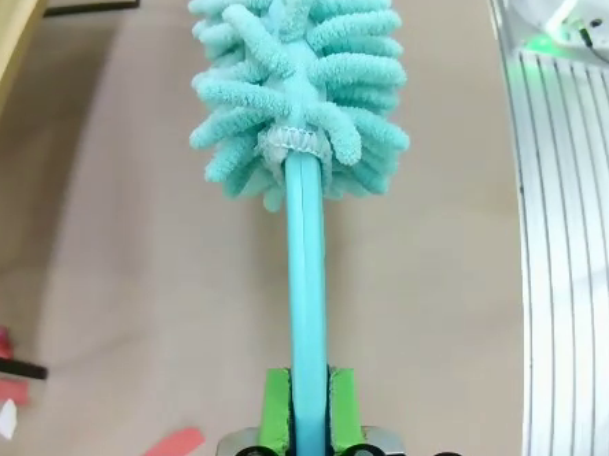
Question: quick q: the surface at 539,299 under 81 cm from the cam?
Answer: yes

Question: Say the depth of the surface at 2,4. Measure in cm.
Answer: about 30.2 cm

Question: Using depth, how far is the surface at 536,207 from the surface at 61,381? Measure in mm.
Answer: about 563 mm

